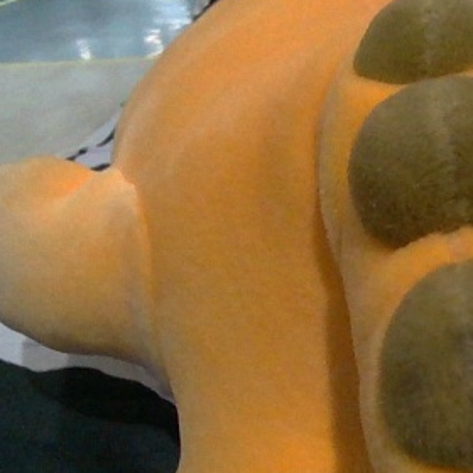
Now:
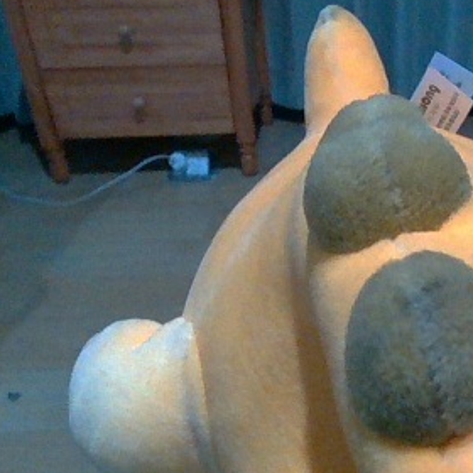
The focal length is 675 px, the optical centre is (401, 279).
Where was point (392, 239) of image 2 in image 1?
moved
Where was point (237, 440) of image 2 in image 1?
moved
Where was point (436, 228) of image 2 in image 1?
moved
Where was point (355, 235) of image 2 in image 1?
moved
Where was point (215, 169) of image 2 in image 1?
hidden
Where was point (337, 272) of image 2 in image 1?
moved
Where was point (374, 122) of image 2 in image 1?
moved
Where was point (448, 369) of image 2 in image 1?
moved
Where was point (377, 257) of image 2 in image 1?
moved
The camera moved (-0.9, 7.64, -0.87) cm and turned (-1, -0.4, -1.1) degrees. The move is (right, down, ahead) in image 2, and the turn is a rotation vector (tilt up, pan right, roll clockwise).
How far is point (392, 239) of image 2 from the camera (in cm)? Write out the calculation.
In image 1: it moved, so can't triangulate
Depth by eye ≈ 7.5 cm
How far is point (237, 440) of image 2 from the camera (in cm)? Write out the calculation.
In image 1: it moved, so can't triangulate
Depth by eye ≈ 13.1 cm
